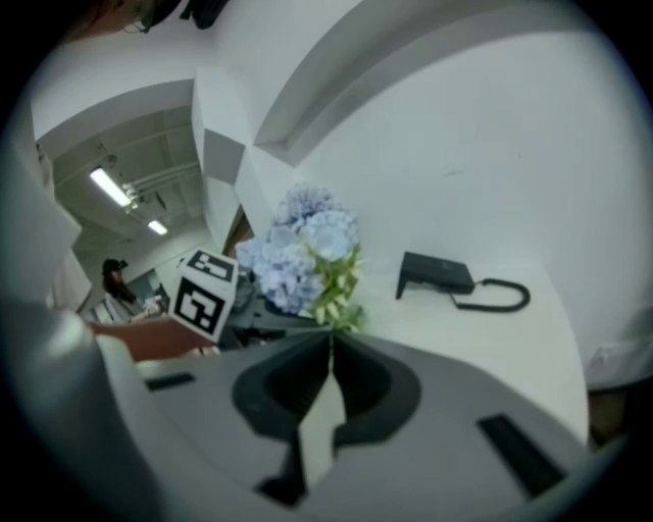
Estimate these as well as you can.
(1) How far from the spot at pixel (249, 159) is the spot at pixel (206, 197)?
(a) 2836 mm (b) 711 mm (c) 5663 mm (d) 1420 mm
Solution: a
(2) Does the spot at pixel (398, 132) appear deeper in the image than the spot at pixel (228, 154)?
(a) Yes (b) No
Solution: b
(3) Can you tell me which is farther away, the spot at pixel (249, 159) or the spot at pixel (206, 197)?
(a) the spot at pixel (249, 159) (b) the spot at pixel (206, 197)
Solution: b
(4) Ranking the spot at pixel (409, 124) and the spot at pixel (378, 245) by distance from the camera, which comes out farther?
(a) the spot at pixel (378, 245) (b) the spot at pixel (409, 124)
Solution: a
